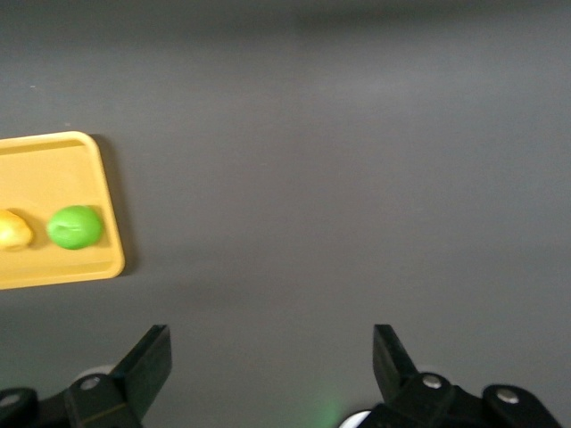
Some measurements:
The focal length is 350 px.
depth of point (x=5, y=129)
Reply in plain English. The depth of point (x=5, y=129) is 58.7 centimeters.
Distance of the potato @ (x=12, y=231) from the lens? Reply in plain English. The photo places the potato @ (x=12, y=231) at a depth of 57.6 centimeters.
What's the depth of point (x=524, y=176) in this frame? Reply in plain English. Seen from the camera, point (x=524, y=176) lies at a depth of 61.2 centimeters.
